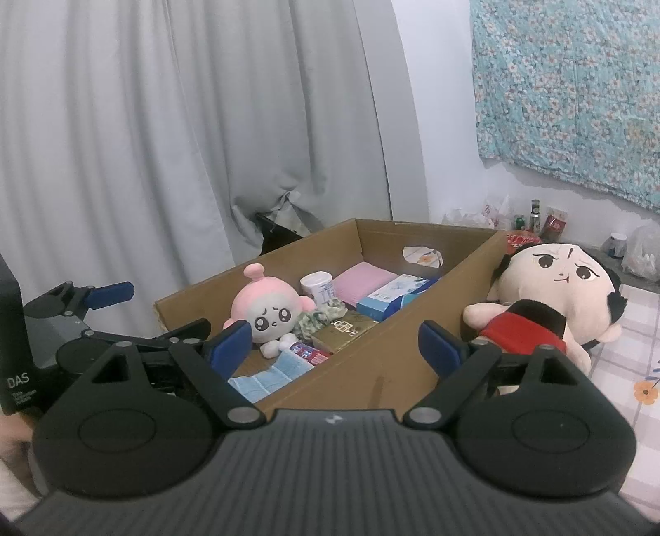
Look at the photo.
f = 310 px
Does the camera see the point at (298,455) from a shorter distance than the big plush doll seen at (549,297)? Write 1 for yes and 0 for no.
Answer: 1
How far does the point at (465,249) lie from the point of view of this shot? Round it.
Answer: 45 cm
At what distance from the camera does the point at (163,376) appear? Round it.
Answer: 9 cm
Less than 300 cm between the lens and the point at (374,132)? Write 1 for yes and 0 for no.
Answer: 1
